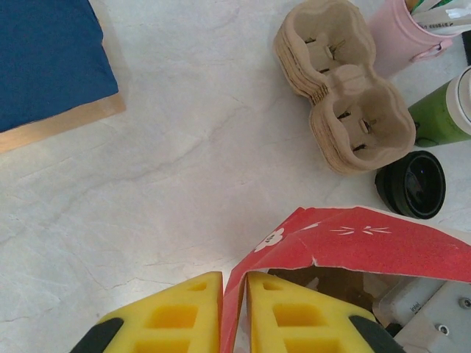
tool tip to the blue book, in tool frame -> It needs 207 mm left, 44 mm up and 271 mm forward.
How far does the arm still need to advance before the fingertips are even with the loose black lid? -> 278 mm along the approach axis.
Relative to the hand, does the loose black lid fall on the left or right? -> Right, I think.
